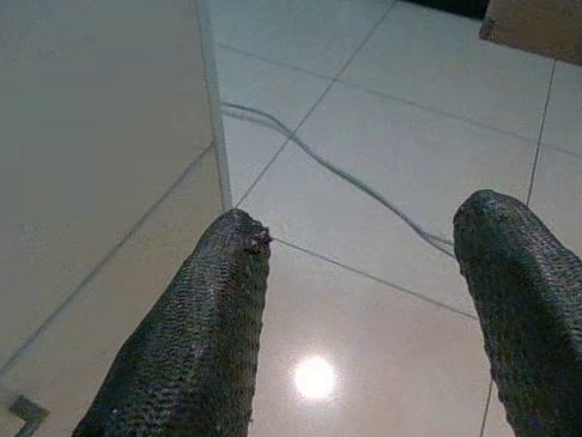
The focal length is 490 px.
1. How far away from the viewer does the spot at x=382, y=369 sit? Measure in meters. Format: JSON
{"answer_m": 0.805}
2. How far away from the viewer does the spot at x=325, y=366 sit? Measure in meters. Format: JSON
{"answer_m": 0.809}
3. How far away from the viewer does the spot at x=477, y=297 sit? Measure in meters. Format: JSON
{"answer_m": 0.097}
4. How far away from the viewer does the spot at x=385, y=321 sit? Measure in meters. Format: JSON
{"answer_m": 0.854}
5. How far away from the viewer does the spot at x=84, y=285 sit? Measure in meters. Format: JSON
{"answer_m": 0.467}
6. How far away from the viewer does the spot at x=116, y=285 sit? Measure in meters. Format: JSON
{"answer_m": 0.515}
